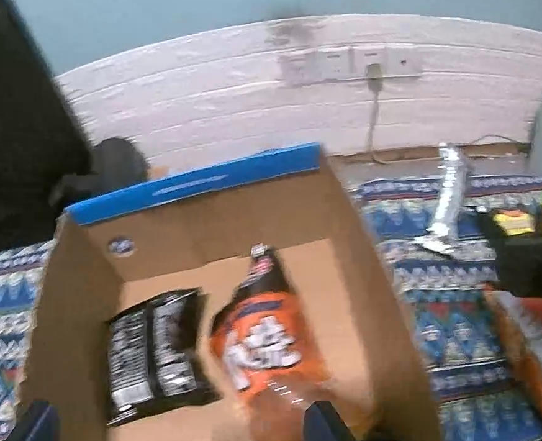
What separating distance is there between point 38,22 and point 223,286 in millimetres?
732

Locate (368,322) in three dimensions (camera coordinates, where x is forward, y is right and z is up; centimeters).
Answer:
(26.3, 7.2, -6.9)

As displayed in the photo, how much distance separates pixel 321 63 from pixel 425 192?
554mm

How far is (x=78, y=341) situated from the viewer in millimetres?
253

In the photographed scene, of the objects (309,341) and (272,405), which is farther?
(309,341)

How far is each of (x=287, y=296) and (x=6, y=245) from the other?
1.751 ft

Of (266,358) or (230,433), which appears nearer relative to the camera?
(266,358)

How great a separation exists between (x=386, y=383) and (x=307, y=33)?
755 mm

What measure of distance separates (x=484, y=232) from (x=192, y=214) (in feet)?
0.963

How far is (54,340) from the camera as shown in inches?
8.81

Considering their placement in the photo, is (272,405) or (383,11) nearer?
(272,405)

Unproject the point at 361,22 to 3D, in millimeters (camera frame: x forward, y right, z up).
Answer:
(763, 223, 447)

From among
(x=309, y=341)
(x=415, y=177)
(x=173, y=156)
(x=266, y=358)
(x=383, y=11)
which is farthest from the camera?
(x=173, y=156)

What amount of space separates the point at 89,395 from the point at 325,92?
32.55 inches

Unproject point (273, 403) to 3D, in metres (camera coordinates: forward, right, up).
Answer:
(0.195, 0.005, -0.100)

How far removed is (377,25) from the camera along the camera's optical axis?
0.768m

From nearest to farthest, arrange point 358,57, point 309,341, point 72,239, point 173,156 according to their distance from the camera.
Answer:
point 309,341 → point 72,239 → point 358,57 → point 173,156

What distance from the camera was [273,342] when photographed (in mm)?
224

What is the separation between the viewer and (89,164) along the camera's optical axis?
33.33 inches

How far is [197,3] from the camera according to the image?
0.701m

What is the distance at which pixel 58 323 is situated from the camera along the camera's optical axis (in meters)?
0.236

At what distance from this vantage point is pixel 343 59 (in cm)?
82.7

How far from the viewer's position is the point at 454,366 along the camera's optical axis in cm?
25.9
